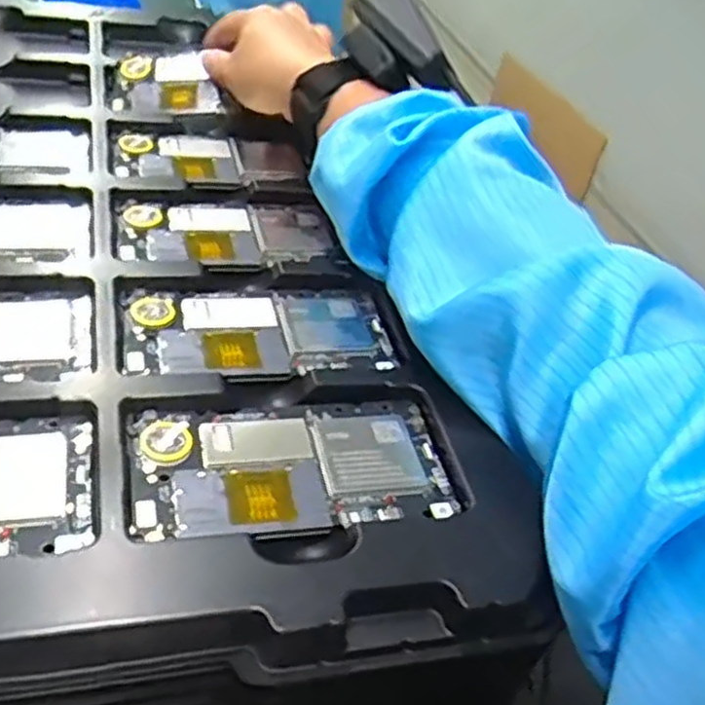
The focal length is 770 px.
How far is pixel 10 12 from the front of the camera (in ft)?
1.935

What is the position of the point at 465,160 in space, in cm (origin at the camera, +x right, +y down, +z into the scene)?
(5.1, -8.6, 35.2)

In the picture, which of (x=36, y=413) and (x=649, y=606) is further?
(x=36, y=413)

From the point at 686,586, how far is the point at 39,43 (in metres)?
0.579

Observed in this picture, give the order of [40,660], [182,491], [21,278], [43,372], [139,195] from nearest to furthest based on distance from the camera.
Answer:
[40,660], [182,491], [43,372], [21,278], [139,195]

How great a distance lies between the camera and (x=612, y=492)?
25.5 cm

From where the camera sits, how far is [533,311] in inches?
12.07

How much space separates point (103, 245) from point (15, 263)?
0.045 meters

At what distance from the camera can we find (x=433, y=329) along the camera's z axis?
33.5 cm

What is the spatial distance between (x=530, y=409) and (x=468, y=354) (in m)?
0.041

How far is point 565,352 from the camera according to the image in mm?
302

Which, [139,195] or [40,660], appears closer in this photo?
[40,660]

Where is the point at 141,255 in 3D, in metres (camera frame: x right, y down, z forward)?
(-0.108, -0.050, 0.393)

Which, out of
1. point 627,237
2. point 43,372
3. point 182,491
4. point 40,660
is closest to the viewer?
point 40,660

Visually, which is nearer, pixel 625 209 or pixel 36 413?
pixel 36 413

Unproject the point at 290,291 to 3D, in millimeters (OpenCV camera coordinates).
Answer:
(-32, -31, 399)

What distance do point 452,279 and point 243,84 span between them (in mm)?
223

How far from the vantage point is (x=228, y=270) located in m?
0.397

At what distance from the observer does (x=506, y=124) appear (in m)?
0.364

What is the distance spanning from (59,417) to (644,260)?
24.2cm

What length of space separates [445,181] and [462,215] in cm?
1.8

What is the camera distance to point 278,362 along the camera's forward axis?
0.350m

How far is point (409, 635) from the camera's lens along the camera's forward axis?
0.883ft
